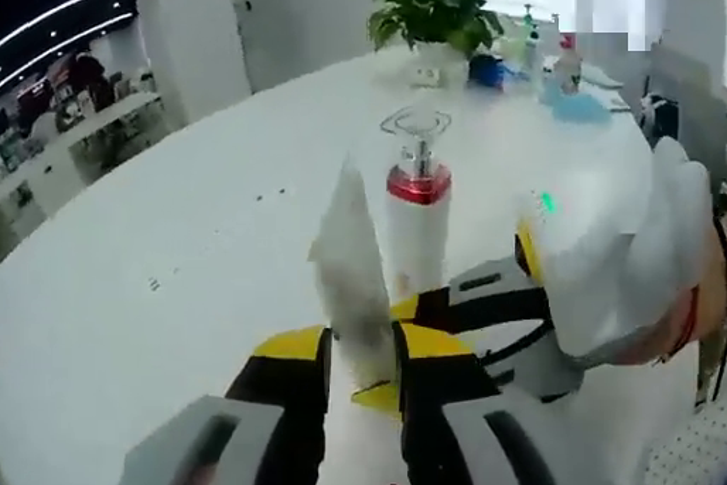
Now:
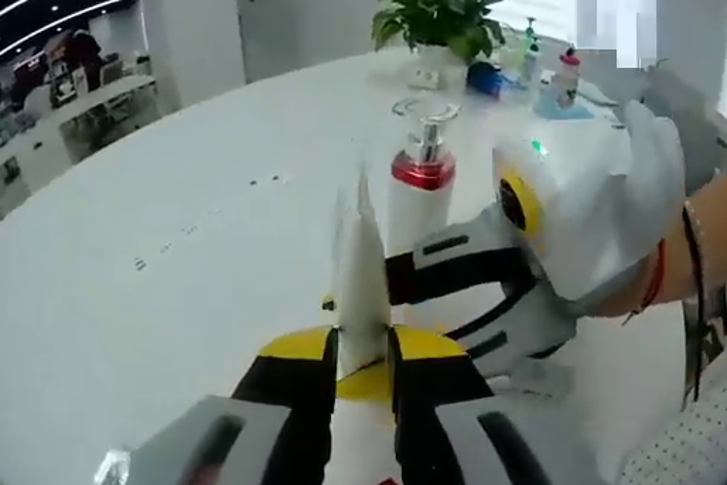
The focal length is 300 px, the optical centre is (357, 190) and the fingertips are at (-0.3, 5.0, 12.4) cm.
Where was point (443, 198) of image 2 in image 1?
[440, 212]
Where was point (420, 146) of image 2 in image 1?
[413, 161]
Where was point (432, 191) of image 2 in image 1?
[427, 206]
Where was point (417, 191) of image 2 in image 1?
[413, 206]
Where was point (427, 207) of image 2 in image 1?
[425, 221]
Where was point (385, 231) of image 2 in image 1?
[384, 243]
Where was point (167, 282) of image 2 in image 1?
[179, 300]
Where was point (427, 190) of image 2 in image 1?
[423, 205]
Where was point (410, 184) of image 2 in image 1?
[406, 199]
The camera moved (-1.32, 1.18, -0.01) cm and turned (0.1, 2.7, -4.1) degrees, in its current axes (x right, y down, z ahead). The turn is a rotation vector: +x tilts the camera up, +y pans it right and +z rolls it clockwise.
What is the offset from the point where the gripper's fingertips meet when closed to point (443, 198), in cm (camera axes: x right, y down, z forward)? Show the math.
Match in image 1: (440, 212)
Lens distortion: small
Corrected for the turn = (440, 212) rotated by (-0.1, -2.7, 4.1) degrees = (423, 218)
Parallax in x = 423 - 443 = -20 px
Pixels from centre = 423 - 357 = 66 px
Depth = (focal length * move right - pixels from centre * move ahead) / parallax = (300 * (-1.32) - 66 * (-0.01)) / (-20) = (-396 - (-0.66)) / (-20) = -395.34 / (-20) = 19.8 cm
Right of the camera = (x - centre x) * depth / focal length = (443 - 357) * 19.8 / 300 = 5.7 cm
Down from the camera = (y - centre y) * depth / focal length = (198 - 190) * 19.8 / 300 = 0.5 cm
Offset = (right, down, depth) - fingertips = (5.7, 0.5, 19.8) - (-0.3, 5.0, 12.4) = (6.0, -4.5, 7.4) cm
Is that point where the fingertips would close? no
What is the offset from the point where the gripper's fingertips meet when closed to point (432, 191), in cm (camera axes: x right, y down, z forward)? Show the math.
Match in image 1: (427, 206)
Lens distortion: small
Corrected for the turn = (427, 206) rotated by (-0.1, -2.7, 4.1) degrees = (411, 211)
Parallax in x = 411 - 432 = -21 px
Pixels from centre = 411 - 357 = 54 px
Depth = (focal length * move right - pixels from centre * move ahead) / parallax = (300 * (-1.32) - 54 * (-0.01)) / (-21) = (-396 - (-0.54)) / (-21) = -395.46 / (-21) = 18.8 cm
Right of the camera = (x - centre x) * depth / focal length = (432 - 357) * 18.8 / 300 = 4.7 cm
Down from the camera = (y - centre y) * depth / focal length = (191 - 190) * 18.8 / 300 = 0.1 cm
Offset = (right, down, depth) - fingertips = (4.7, 0.1, 18.8) - (-0.3, 5.0, 12.4) = (5.0, -4.9, 6.4) cm
Is that point where the fingertips would close? no
